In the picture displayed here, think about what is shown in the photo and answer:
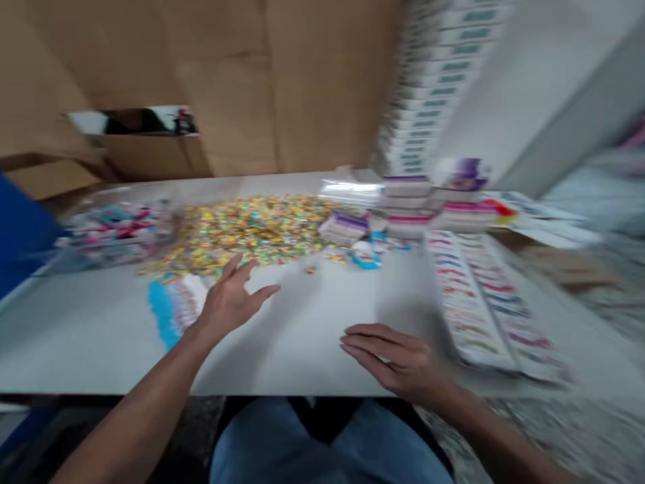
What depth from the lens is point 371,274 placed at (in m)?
0.54

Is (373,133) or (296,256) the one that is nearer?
(296,256)

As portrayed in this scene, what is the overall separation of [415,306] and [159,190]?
0.94 metres

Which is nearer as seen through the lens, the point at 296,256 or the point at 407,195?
the point at 296,256

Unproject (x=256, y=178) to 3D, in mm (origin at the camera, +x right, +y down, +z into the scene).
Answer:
(-283, -354, 874)

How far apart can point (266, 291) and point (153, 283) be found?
32.8 centimetres

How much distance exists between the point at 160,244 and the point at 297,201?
0.45 metres

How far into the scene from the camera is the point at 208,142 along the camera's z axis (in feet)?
3.36

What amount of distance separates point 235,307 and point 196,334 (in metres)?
0.07

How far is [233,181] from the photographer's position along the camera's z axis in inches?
33.07

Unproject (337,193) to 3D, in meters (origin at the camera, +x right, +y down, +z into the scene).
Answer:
(0.048, -0.243, 0.846)

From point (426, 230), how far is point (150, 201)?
88.5cm

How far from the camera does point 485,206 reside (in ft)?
2.09

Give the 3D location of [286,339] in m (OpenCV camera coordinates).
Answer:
(-0.068, 0.238, 0.386)

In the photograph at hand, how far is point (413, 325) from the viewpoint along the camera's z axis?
1.451 feet

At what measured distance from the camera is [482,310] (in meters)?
0.43

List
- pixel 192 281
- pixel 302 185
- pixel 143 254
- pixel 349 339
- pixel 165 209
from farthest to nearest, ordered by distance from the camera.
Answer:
1. pixel 302 185
2. pixel 165 209
3. pixel 143 254
4. pixel 192 281
5. pixel 349 339

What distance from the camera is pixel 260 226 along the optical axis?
0.55 metres

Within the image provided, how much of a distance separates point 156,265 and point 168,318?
9.10 inches

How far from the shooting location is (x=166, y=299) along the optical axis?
16.15 inches

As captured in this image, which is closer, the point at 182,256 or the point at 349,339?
the point at 349,339

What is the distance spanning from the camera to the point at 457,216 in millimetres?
611

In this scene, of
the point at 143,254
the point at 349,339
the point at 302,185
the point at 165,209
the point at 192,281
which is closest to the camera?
the point at 349,339
